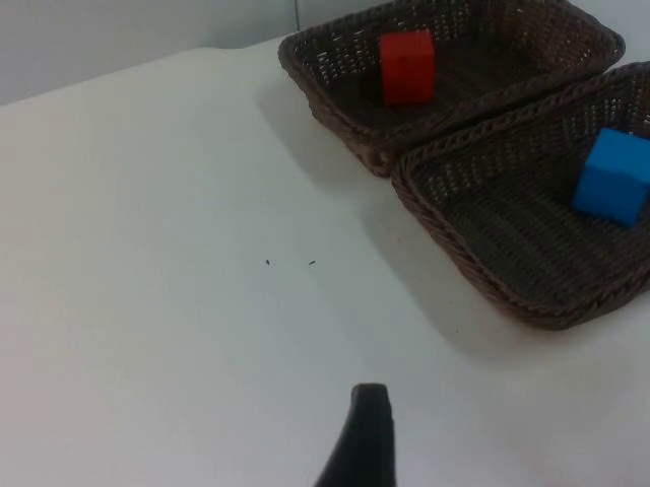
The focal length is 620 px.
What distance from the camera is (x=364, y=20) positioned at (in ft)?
2.061

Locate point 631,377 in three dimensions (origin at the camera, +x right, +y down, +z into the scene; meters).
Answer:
(0.207, 0.084, 0.431)

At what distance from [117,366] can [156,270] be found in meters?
0.092

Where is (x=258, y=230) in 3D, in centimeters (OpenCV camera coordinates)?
(-6.2, -2.1, 54.4)

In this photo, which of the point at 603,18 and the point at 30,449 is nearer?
the point at 30,449

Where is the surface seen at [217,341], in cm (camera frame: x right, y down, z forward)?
(-8.4, 6.5, 47.1)

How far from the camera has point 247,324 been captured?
48.0cm

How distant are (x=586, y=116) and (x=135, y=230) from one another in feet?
1.345

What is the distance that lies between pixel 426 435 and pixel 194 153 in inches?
14.12

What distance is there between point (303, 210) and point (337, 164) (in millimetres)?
68

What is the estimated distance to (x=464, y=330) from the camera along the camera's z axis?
465 millimetres

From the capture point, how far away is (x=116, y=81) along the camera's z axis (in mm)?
706

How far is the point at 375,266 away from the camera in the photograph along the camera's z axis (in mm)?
510

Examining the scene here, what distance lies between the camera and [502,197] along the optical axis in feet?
1.755

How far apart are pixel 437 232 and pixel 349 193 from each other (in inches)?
5.54

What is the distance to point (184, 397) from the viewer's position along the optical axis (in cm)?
44.2

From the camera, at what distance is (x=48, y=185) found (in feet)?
1.957

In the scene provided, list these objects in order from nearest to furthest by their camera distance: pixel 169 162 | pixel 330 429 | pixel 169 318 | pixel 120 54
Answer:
1. pixel 330 429
2. pixel 169 318
3. pixel 169 162
4. pixel 120 54

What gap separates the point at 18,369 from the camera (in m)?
0.464

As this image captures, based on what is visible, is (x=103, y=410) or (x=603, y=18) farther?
(x=603, y=18)

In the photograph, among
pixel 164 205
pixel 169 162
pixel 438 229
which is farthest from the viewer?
pixel 169 162

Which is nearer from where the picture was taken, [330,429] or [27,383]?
[330,429]

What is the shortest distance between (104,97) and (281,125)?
206mm
